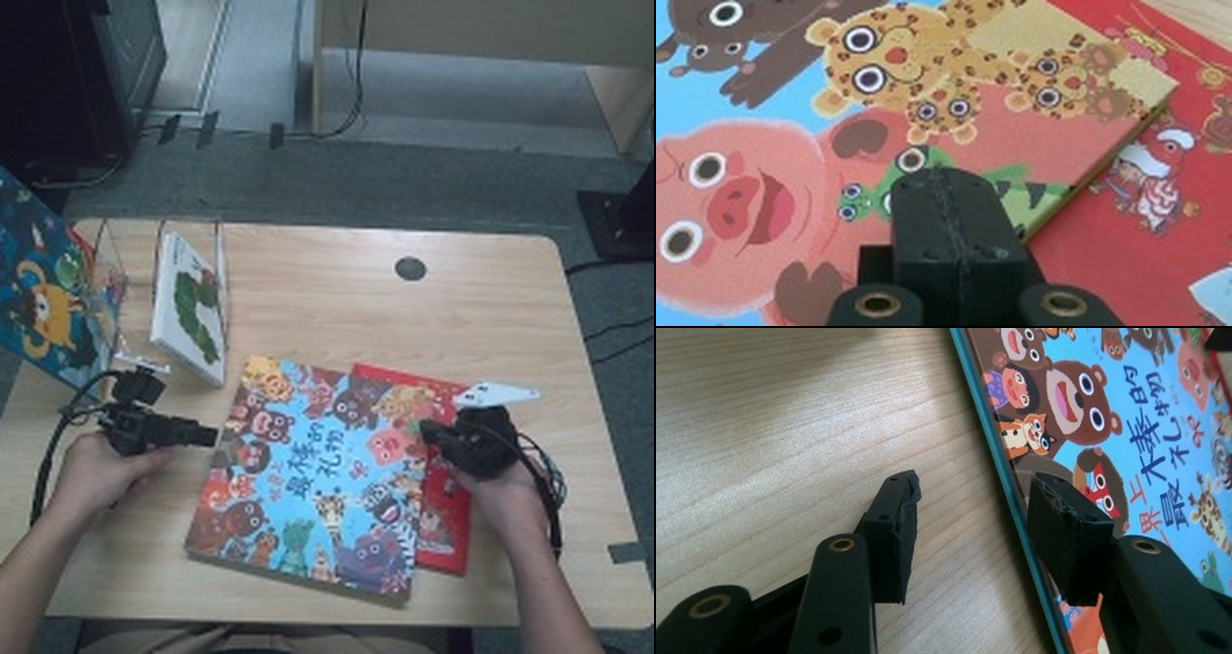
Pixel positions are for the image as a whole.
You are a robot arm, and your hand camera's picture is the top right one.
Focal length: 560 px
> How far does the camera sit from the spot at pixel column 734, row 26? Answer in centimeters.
15.4 centimeters
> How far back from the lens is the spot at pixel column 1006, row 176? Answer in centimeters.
12.5 centimeters
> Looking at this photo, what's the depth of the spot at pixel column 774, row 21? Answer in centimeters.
15.4 centimeters
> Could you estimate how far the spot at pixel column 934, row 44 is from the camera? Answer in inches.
5.7 inches
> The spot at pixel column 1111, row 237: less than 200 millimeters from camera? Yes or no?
Yes
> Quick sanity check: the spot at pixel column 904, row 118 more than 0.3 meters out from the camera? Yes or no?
No
